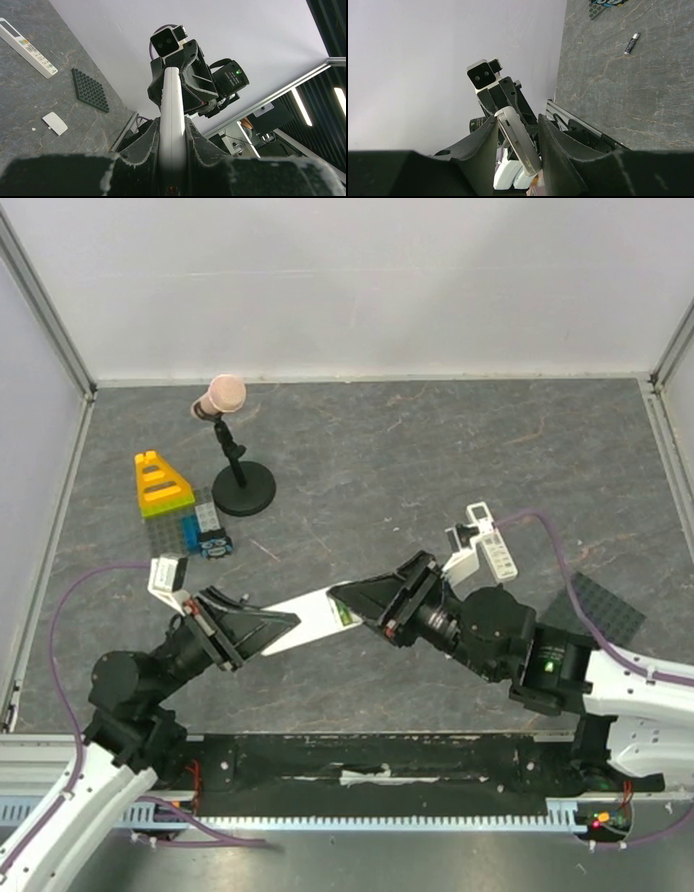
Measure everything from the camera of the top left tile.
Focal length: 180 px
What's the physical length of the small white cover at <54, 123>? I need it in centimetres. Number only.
4.8
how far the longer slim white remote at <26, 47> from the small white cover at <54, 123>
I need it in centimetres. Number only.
19.3
